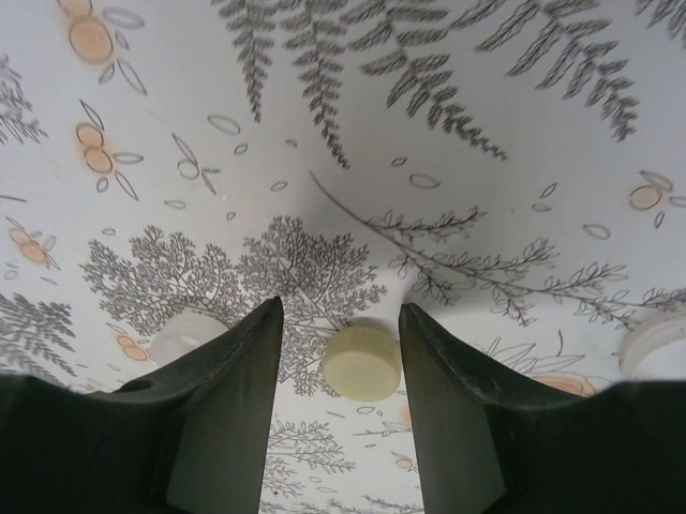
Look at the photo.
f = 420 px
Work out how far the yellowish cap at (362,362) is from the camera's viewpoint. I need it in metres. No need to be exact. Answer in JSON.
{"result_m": 0.15}
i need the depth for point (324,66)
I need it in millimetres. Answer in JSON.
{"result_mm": 108}
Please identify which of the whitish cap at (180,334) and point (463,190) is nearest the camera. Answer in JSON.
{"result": "point (463,190)"}
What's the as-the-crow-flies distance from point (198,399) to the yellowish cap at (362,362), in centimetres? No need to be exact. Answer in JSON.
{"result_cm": 10}
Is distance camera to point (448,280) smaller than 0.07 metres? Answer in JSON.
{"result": false}
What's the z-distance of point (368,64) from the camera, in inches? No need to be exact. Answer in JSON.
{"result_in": 4}
